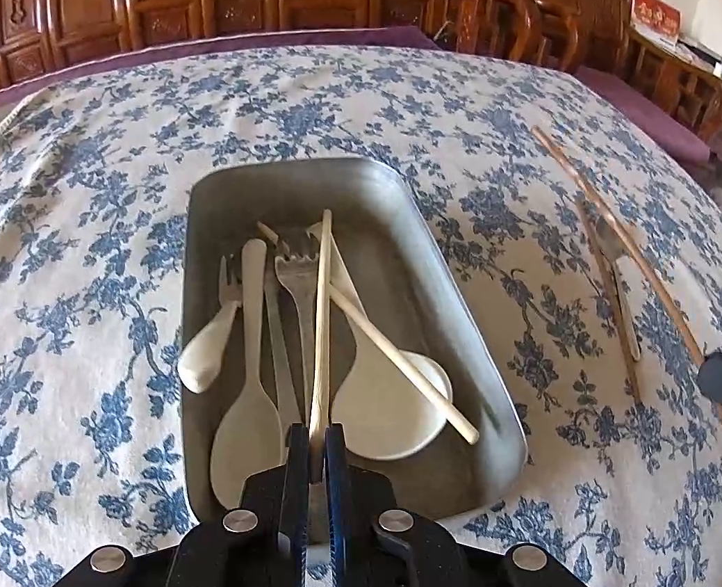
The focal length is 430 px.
What's the distance from my viewpoint to the grey metal tray near (430, 247)? Roughly is fine.
about 0.21 metres
Which is the more faraway one, point (253, 96) or the pale chopstick near (388, 345)?
point (253, 96)
How far is point (84, 357) from me, looking through this camera? Roughly is fine.
about 0.20 metres
How far do you reckon the pale chopstick near (388, 345) is from point (64, 493)? Roughly is fine.
about 0.17 metres
From the grey metal tray near (430, 247), how far is point (431, 310)? Roughly is fine.
about 0.03 metres
